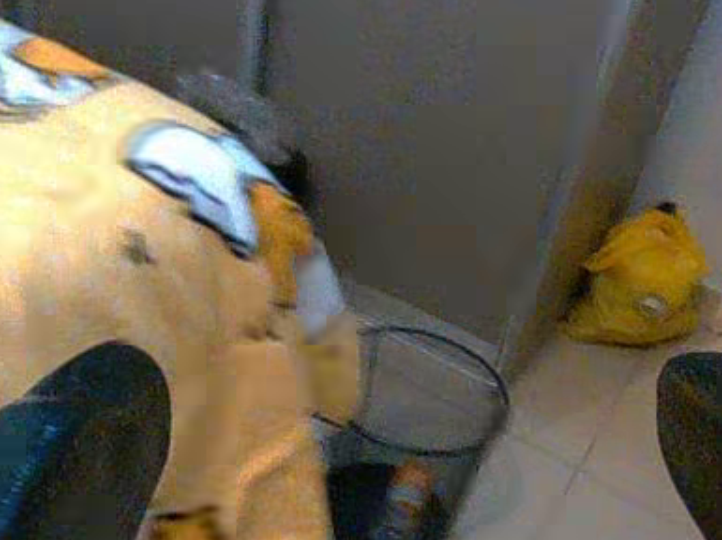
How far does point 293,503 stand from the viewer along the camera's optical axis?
0.639 m

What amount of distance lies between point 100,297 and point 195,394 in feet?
0.391

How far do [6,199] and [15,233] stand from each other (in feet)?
0.076

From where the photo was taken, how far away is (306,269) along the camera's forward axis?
2.277 ft

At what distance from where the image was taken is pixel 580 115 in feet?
3.522

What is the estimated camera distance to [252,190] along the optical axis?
60.1 centimetres

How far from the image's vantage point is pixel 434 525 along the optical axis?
3.085 ft

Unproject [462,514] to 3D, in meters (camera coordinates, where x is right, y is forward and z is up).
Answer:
(0.141, 1.056, -0.343)

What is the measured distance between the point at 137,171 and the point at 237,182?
0.090 m

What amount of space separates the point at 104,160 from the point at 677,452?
0.461 m

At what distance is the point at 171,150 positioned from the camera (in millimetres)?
538

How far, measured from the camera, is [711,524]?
3.61 inches

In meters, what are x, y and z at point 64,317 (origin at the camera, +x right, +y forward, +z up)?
(-0.175, 0.451, -0.029)

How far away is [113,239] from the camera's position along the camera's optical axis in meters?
0.483

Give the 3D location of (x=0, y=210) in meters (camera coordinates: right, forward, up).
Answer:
(-0.206, 0.437, 0.033)

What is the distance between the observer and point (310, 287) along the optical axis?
69.6 cm

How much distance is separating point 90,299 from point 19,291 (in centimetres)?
4.7

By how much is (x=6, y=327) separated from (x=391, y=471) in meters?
0.593
